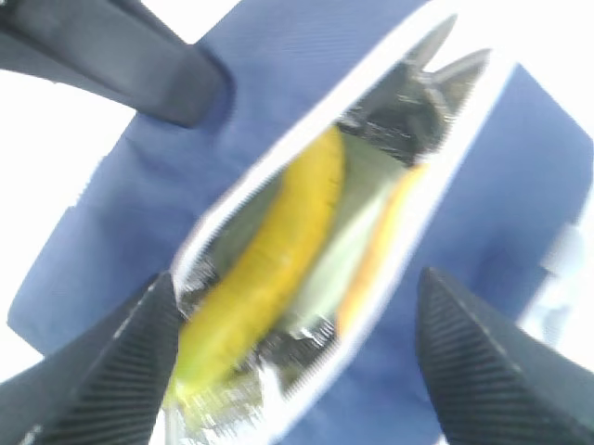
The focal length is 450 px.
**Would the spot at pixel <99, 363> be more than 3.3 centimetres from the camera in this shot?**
Yes

